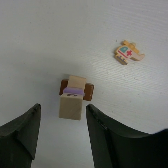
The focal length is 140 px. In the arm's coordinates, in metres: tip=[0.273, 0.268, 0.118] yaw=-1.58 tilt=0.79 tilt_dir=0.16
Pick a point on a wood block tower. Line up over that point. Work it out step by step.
Wood block tower: pixel (71, 101)
Spot straight below the gripper: (67, 100)
Error right in the image ≈ 0.005 m
Error up in the image ≈ -0.001 m
Image right, in the arm's axes = (cos(yaw), sin(yaw)) = (cos(-1.58), sin(-1.58)) = (-0.009, -1.000)
Image up, in the arm's axes = (-sin(yaw), cos(yaw)) = (1.000, -0.009)
Move = error right × image right + error up × image up = 0.005 × (-0.009, -1.000) + (-0.001) × (1.000, -0.009) = (-0.001, -0.005) m
New position = tip + move = (0.273, 0.268) + (-0.001, -0.005) = (0.272, 0.263) m
Distance to move = √((-0.001)² + (-0.005)²) = 0.005 m
Lined up already (within 0.02 m)? 0.005 < 0.02, so yes
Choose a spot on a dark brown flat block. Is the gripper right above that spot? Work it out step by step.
Dark brown flat block: pixel (90, 91)
Spot straight below the gripper: (67, 100)
Error right in the image ≈ 0.030 m
Error up in the image ≈ 0.003 m
Image right, in the arm's axes = (cos(yaw), sin(yaw)) = (cos(-1.58), sin(-1.58)) = (-0.009, -1.000)
Image up, in the arm's axes = (-sin(yaw), cos(yaw)) = (1.000, -0.009)
Move = error right × image right + error up × image up = 0.030 × (-0.009, -1.000) + 0.003 × (1.000, -0.009) = (0.003, -0.030) m
New position = tip + move = (0.273, 0.268) + (0.003, -0.030) = (0.276, 0.238) m
Distance to move = √(0.003² + (-0.030)²) = 0.030 m
Lined up (within 0.02 m)? 0.030 ≥ 0.02, so no
